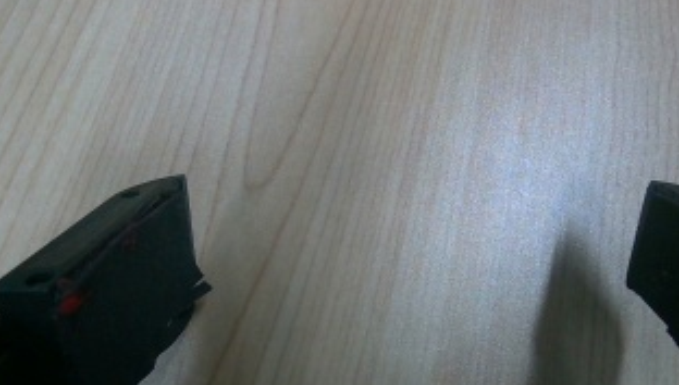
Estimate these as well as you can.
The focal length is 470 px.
> depth from camera for the spot at (451, 153)
A rough figure will do.
4 inches
> depth from camera for the spot at (438, 118)
A rough figure will do.
4 inches
> depth from camera for the spot at (351, 92)
A rough figure will do.
5 inches
> depth from camera for the spot at (575, 29)
A rough figure will do.
5 inches
> depth from camera for the spot at (640, 323)
A rough figure will do.
4 inches
> depth from camera for the spot at (131, 344)
A rough figure will do.
3 inches
> How far back from the lens is the spot at (366, 377)? A rough figure will do.
4 inches
